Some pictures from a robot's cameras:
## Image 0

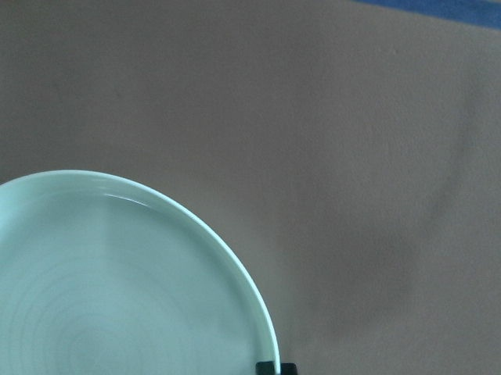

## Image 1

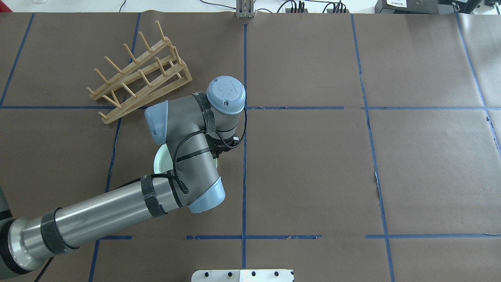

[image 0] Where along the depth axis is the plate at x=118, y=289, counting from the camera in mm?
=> About 178 millimetres
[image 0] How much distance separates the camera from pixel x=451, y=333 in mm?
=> About 159 millimetres
